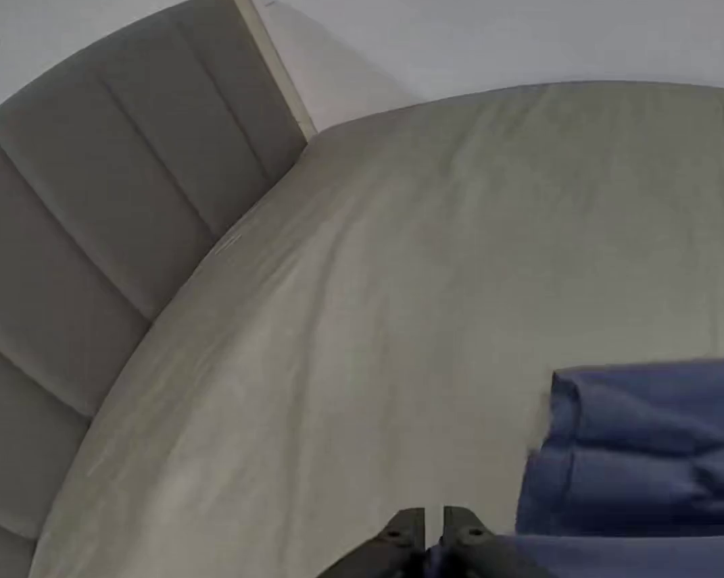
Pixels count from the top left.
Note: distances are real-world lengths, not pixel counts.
dist the point at [593, 198] to the point at [475, 213] ... 4.0 inches
camera-to-point at [691, 215] distance ... 8.7 inches
the point at [612, 163] camera distance ... 12.0 inches
foreground pick, the point at [477, 300] vs the point at [475, 213] ... the point at [477, 300]
straight-line distance the point at [691, 215] to the point at [546, 260] ... 5.2 inches
camera-nearest of the point at [546, 260] and the point at [143, 319] ... the point at [546, 260]
